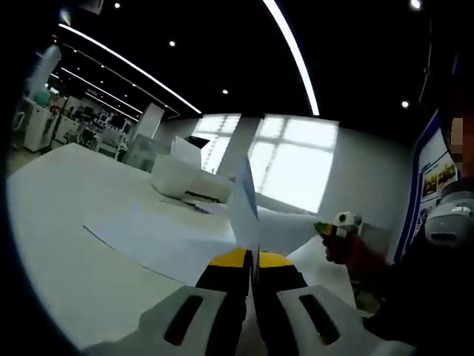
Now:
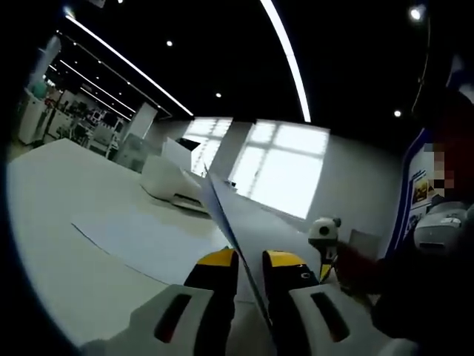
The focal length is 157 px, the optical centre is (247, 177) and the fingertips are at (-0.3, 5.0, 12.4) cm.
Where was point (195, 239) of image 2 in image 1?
[207, 236]
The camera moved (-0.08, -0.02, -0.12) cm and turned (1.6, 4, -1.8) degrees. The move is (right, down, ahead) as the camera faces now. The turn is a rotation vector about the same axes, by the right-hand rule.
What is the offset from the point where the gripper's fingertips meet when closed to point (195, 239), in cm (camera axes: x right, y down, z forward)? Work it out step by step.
Same point in image 1: (207, 236)
Lens distortion: small
Corrected for the turn = (207, 236) rotated by (-1.6, -4, 1.8) degrees = (193, 241)
Disparity in x = 193 - 195 = -2 px, too small to triangulate
Depth ≈ 33.3 cm
Right of the camera ≈ -12.4 cm
Down from the camera ≈ 14.4 cm
From the fingertips = (right, down, depth) - fingertips = (-12.4, 14.4, 33.3) - (-0.3, 5.0, 12.4) = (-12.1, 9.4, 20.9) cm
Between the fingers? no
